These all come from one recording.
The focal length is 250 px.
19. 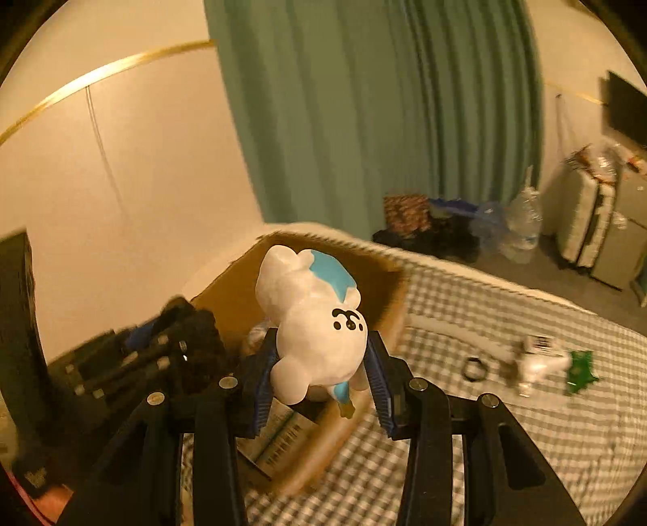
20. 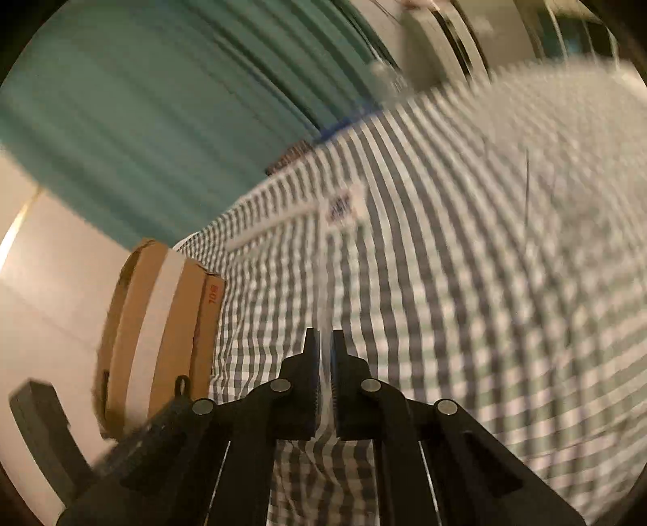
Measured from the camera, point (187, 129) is 91.0 cm away.
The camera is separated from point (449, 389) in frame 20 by 11.2 cm.
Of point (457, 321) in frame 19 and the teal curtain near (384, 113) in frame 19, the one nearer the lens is point (457, 321) in frame 19.
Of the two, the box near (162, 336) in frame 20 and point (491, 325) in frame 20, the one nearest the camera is point (491, 325) in frame 20.
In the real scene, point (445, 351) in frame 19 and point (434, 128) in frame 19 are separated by 174.1 cm, point to point.
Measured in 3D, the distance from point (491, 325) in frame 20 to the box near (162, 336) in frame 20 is 33.1 cm.
